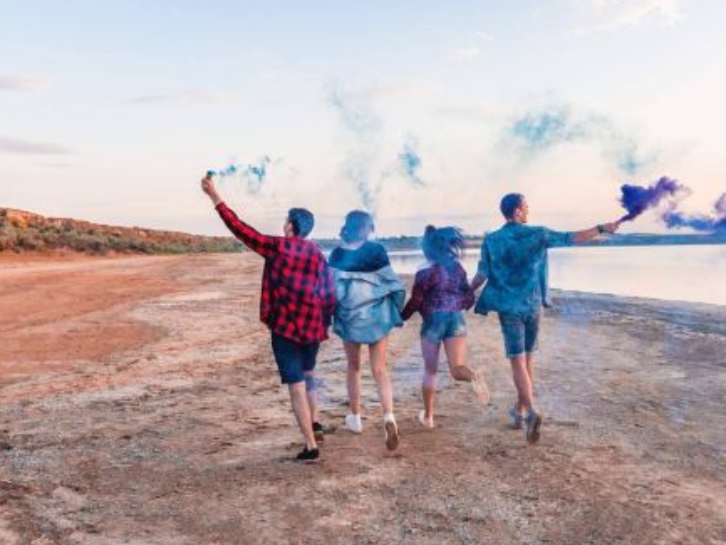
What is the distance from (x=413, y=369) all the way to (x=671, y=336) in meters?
5.82

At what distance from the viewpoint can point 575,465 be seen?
18.3 ft

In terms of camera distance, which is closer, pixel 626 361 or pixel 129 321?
pixel 626 361

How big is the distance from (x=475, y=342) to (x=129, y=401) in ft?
20.5

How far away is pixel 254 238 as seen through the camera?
5412mm

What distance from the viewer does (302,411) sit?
18.7ft

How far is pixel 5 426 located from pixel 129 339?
563cm

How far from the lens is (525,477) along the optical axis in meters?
5.30

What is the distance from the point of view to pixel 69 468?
5.78 meters

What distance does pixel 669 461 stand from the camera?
5654 millimetres

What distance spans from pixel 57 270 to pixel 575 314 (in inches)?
932

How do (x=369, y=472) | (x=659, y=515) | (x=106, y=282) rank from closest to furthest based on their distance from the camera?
1. (x=659, y=515)
2. (x=369, y=472)
3. (x=106, y=282)

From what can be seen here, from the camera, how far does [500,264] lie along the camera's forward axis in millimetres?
6406

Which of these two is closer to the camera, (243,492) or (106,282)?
(243,492)

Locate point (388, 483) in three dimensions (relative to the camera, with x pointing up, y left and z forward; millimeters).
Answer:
(-1568, -192, 5221)

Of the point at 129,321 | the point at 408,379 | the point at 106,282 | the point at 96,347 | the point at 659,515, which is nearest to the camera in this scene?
the point at 659,515

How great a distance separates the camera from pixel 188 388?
875 centimetres

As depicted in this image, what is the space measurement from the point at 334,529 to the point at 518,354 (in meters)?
2.65

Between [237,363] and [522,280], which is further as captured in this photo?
[237,363]

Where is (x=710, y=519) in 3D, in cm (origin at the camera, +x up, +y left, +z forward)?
(-163, -229, 447)

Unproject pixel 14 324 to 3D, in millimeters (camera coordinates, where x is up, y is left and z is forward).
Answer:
(-1026, 6851, 14514)

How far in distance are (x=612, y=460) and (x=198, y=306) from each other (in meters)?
13.9

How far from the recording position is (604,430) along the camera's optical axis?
662cm
